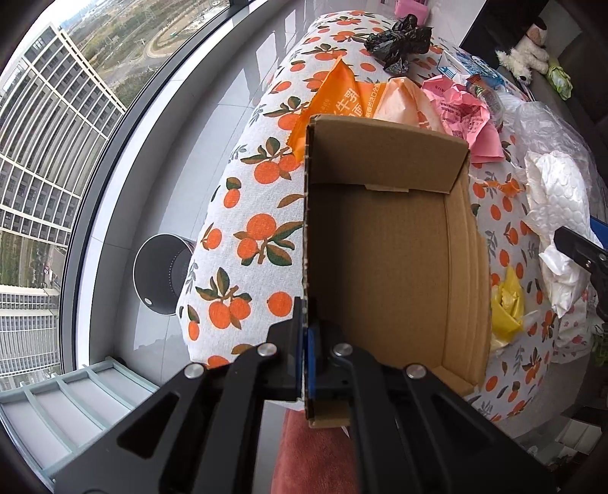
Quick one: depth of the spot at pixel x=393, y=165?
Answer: 11.5 cm
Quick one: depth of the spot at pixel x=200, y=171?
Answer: 85.8 cm
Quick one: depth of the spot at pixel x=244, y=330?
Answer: 18.4 cm
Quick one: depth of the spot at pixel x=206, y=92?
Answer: 93.0 cm
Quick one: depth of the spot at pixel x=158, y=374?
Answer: 72.9 cm
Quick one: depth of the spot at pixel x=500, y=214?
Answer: 19.5 cm
